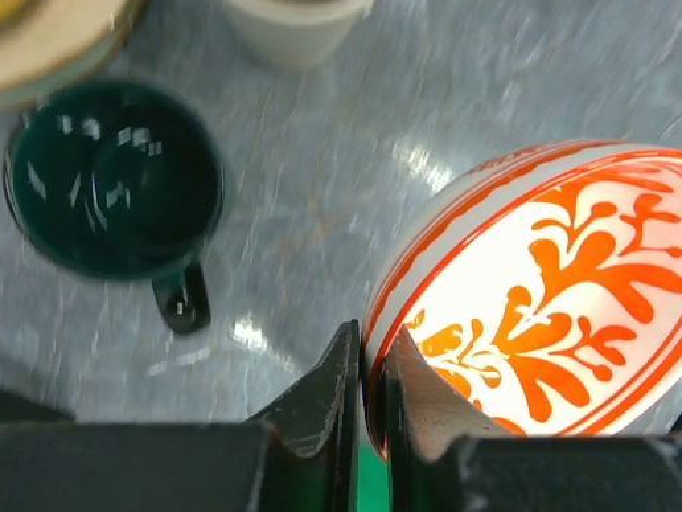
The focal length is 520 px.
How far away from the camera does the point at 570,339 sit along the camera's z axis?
0.580ft

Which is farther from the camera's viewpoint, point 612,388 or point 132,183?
point 132,183

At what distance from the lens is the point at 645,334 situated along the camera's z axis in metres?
0.163

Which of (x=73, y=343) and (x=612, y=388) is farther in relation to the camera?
(x=73, y=343)

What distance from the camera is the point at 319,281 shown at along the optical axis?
0.325m

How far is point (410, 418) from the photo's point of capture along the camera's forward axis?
78mm

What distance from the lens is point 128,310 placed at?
315mm

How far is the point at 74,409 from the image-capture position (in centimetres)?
31.6

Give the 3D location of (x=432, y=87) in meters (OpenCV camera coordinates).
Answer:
(0.058, -0.105, 0.322)

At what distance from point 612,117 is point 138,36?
0.986 feet

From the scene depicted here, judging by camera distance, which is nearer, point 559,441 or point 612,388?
point 559,441

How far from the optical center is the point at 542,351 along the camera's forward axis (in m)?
0.180

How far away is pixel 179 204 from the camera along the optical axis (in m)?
0.308

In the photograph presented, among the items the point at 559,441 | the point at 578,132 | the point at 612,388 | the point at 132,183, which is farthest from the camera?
the point at 578,132

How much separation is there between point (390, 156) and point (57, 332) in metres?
0.223

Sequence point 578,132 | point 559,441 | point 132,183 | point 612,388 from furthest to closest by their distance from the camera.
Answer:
1. point 578,132
2. point 132,183
3. point 612,388
4. point 559,441

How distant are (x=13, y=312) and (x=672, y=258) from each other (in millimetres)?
330

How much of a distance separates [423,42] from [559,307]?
0.208 meters

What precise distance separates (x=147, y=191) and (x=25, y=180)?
0.261ft

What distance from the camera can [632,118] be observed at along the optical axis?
13.32 inches

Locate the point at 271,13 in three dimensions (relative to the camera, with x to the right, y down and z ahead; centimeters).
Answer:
(-2.4, -8.6, 18.8)

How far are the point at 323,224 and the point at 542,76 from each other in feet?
0.564

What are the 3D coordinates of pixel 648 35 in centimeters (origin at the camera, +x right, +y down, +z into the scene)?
(20.7, -14.9, 33.5)
